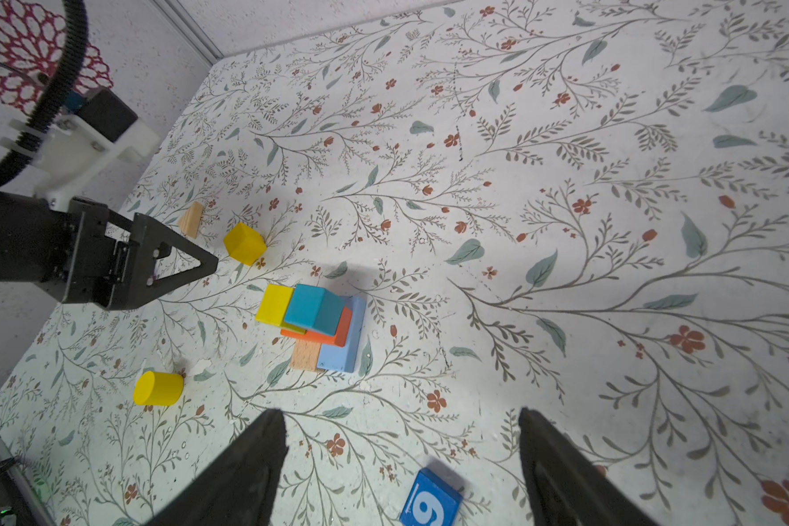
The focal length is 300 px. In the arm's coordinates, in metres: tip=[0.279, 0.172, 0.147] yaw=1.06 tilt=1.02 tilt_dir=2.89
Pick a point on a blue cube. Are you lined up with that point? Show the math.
Blue cube: at (429, 511)
Going straight down, the gripper lands at: (475, 427)
Offset right in the image ≈ -0.031 m
Offset up in the image ≈ -0.043 m
Image right, in the arm's axes = (cos(yaw), sin(yaw)) = (cos(1.06), sin(1.06)) = (0.489, 0.872)
Image up, in the arm's axes = (-sin(yaw), cos(yaw)) = (-0.872, 0.489)
Move = offset right × image right + offset up × image up = -0.031 × (0.489, 0.872) + (-0.043) × (-0.872, 0.489) = (0.022, -0.048) m
Target = tip + move = (0.279, 0.172) + (0.022, -0.048) = (0.301, 0.124) m
Distance to move = √(0.022² + (-0.048)²) = 0.053 m
Lined up (within 0.02 m)? 0.053 ≥ 0.02, so no
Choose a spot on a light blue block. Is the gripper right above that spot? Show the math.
Light blue block: at (314, 308)
Going straight down, the gripper lands at: (475, 427)
Offset right in the image ≈ -0.097 m
Offset up in the image ≈ 0.074 m
Image right, in the arm's axes = (cos(yaw), sin(yaw)) = (cos(1.06), sin(1.06)) = (0.489, 0.872)
Image up, in the arm's axes = (-sin(yaw), cos(yaw)) = (-0.872, 0.489)
Move = offset right × image right + offset up × image up = -0.097 × (0.489, 0.872) + 0.074 × (-0.872, 0.489) = (-0.112, -0.048) m
Target = tip + move = (0.279, 0.172) + (-0.112, -0.048) = (0.167, 0.124) m
Distance to move = √((-0.112)² + (-0.048)²) = 0.122 m
Lined up (within 0.02 m)? 0.122 ≥ 0.02, so no
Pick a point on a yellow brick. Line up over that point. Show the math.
Yellow brick: at (244, 242)
Going straight down, the gripper lands at: (475, 427)
Offset right in the image ≈ -0.229 m
Offset up in the image ≈ 0.174 m
Image right, in the arm's axes = (cos(yaw), sin(yaw)) = (cos(1.06), sin(1.06)) = (0.489, 0.872)
Image up, in the arm's axes = (-sin(yaw), cos(yaw)) = (-0.872, 0.489)
Move = offset right × image right + offset up × image up = -0.229 × (0.489, 0.872) + 0.174 × (-0.872, 0.489) = (-0.264, -0.115) m
Target = tip + move = (0.279, 0.172) + (-0.264, -0.115) = (0.015, 0.057) m
Distance to move = √((-0.264)² + (-0.115)²) = 0.288 m
Lined up already (within 0.02 m)? 0.288 ≥ 0.02, so no
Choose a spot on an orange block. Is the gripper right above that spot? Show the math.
Orange block: at (338, 338)
Going straight down, the gripper lands at: (475, 427)
Offset right in the image ≈ -0.098 m
Offset up in the image ≈ 0.062 m
Image right, in the arm's axes = (cos(yaw), sin(yaw)) = (cos(1.06), sin(1.06)) = (0.489, 0.872)
Image up, in the arm's axes = (-sin(yaw), cos(yaw)) = (-0.872, 0.489)
Move = offset right × image right + offset up × image up = -0.098 × (0.489, 0.872) + 0.062 × (-0.872, 0.489) = (-0.102, -0.055) m
Target = tip + move = (0.279, 0.172) + (-0.102, -0.055) = (0.177, 0.117) m
Distance to move = √((-0.102)² + (-0.055)²) = 0.116 m
Lined up (within 0.02 m)? 0.116 ≥ 0.02, so no
